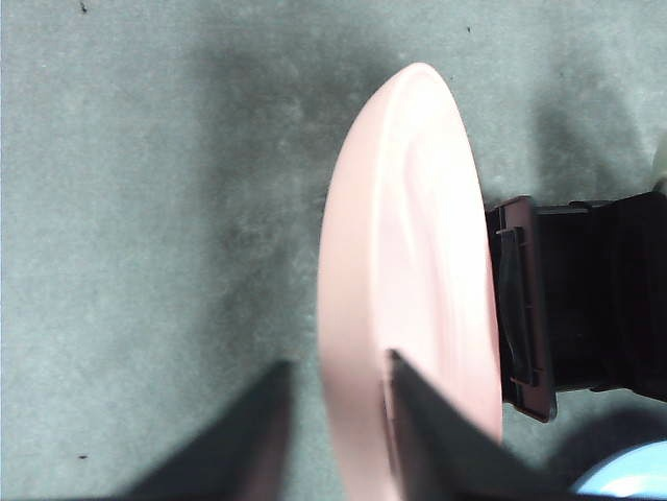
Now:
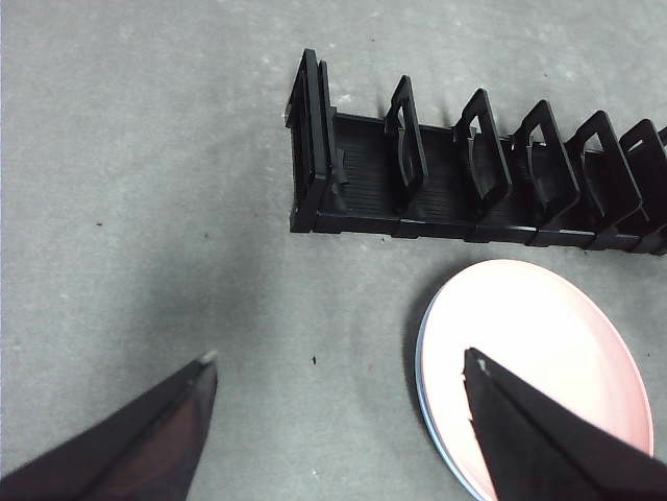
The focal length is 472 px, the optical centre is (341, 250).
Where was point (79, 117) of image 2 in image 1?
[29, 283]
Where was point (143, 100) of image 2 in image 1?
[116, 233]
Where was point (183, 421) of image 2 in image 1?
on the gripper
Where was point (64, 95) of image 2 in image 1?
[1, 247]
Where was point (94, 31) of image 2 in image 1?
[27, 113]
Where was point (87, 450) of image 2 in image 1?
on the gripper
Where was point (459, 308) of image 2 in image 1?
out of view
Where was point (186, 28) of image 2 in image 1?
[167, 74]
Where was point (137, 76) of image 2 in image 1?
[102, 189]
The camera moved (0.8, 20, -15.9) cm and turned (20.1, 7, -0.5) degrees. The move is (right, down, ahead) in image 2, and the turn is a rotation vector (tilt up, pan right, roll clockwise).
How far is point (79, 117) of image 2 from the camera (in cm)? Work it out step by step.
In image 1: (29, 283)
Lens distortion: small
Corrected for the turn = (29, 283) rotated by (-20.1, -7, 0.5) degrees = (-100, 471)
Shift in y = 471 - 117 = 354 px
Pixels from centre = 471 - 250 = 221 px
Depth = (focal length * move down - pixels from centre * move ahead) / shift = (472 * 20 - 221 * (-15.9)) / 354 = (9440 - (-3513.9)) / 354 = 12953.9 / 354 = 36.6 cm
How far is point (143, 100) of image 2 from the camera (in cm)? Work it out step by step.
In image 1: (116, 233)
Lens distortion: small
Corrected for the turn = (116, 233) rotated by (-20.1, -7, 0.5) degrees = (25, 406)
Shift in y = 406 - 100 = 306 px
Pixels from centre = 406 - 250 = 156 px
Depth = (focal length * move down - pixels from centre * move ahead) / shift = (472 * 20 - 156 * (-15.9)) / 306 = (9440 - (-2480.4)) / 306 = 11920.4 / 306 = 39.0 cm
